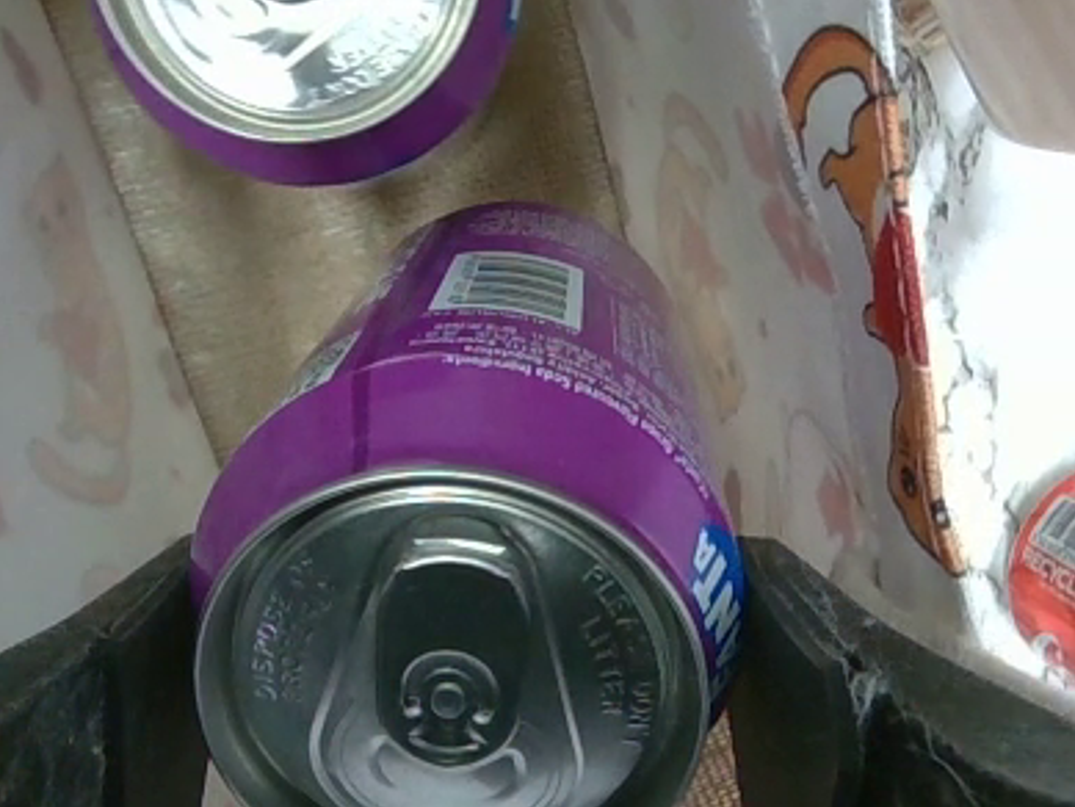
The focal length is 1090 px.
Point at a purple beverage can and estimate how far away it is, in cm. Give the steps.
Pixel: (496, 388)
Edge pixels: (284, 400), (701, 751)
Span in the image = sqrt((701 - 284)**2 + (751 - 400)**2) = 545 px
True span ~ 5.7 cm
Depth = focal length * true span / span in the image = 1090 * 5.7 / 545 = 11.4 cm
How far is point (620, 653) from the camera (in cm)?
11.0
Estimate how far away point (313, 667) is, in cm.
11.1
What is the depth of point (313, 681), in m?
0.11
